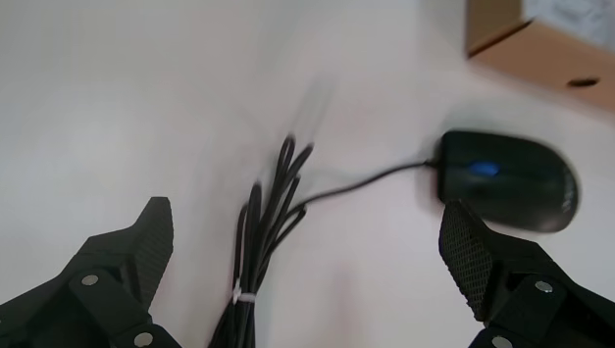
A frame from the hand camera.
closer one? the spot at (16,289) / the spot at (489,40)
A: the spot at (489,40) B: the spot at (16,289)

B

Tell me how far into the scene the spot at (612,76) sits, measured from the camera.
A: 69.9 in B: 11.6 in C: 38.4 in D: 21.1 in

B

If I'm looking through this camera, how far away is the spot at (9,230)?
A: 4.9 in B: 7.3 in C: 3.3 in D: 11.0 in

B

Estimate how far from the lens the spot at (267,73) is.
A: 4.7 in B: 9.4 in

B

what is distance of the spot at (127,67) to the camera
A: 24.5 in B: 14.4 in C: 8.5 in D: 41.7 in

C

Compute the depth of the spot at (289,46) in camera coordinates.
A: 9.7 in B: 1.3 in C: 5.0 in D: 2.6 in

A

